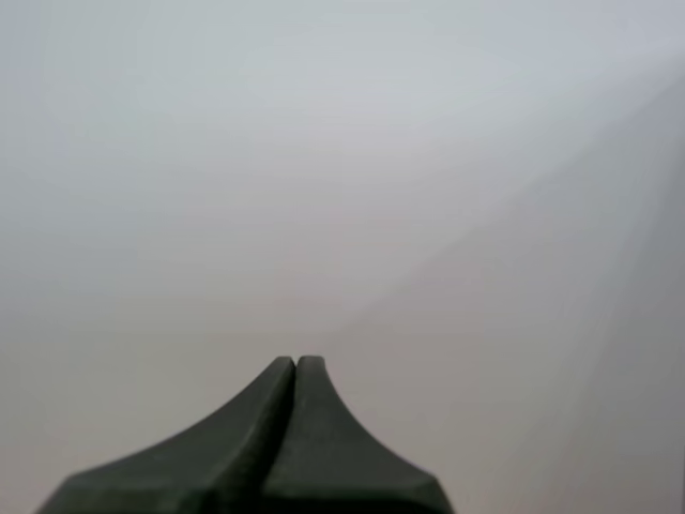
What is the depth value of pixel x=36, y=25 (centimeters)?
50.1 centimeters

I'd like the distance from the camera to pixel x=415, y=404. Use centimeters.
53.7 centimeters

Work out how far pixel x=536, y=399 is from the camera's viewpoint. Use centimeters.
53.0 centimeters

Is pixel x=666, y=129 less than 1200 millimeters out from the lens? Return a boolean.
True

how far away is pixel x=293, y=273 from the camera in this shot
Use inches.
20.7 inches

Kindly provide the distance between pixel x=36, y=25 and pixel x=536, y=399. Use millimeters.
777 millimeters

